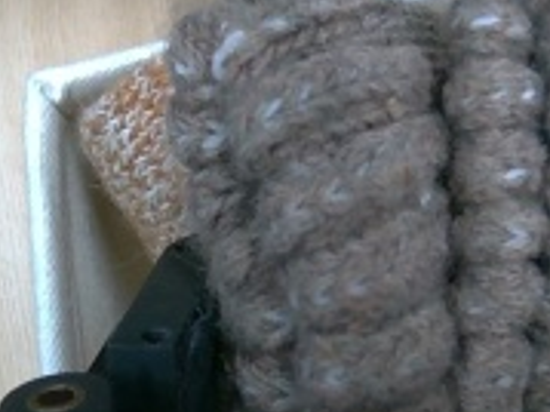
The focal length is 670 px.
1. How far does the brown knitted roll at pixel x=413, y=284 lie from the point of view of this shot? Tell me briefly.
About 72 millimetres from the camera.
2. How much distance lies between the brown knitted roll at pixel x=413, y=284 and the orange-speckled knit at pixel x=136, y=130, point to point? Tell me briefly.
roughly 47 millimetres
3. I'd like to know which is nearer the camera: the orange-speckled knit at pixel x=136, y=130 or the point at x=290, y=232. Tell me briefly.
Should be the point at x=290, y=232.
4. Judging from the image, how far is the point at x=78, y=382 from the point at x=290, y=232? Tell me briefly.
They're about 27 millimetres apart.
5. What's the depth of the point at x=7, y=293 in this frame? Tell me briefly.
Roughly 206 millimetres.
